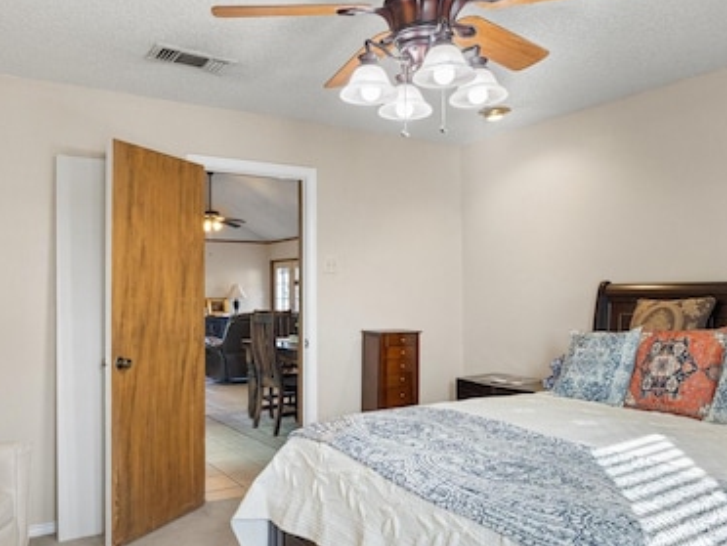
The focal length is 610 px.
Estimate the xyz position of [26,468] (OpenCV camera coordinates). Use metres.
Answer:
(-1.58, 0.92, 2.73)

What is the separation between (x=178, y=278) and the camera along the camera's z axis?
364 cm

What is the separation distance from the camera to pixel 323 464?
2292mm

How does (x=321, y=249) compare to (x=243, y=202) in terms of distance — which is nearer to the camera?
(x=321, y=249)

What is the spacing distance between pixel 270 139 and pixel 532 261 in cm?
207

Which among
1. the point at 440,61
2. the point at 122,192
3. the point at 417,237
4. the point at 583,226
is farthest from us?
the point at 417,237

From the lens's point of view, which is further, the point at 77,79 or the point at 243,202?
the point at 243,202

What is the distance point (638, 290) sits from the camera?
372 centimetres

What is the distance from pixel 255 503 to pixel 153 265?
1582 mm

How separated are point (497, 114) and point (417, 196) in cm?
109

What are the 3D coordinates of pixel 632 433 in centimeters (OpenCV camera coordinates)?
(106, 64, 242)

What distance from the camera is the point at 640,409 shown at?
2907mm

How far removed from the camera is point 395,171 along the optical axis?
486 centimetres

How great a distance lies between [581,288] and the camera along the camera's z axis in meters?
4.16

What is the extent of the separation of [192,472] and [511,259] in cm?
275

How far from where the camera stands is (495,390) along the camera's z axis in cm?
416

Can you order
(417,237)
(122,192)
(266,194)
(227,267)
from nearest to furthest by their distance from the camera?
1. (122,192)
2. (417,237)
3. (266,194)
4. (227,267)

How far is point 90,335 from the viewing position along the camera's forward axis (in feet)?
11.3

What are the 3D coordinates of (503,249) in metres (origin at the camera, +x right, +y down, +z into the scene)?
(1.07, -0.17, 4.76)

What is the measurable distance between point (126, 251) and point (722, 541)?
2.89m

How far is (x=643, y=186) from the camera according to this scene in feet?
12.6

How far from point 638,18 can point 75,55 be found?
2.71 meters

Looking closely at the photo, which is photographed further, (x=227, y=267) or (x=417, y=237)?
(x=227, y=267)
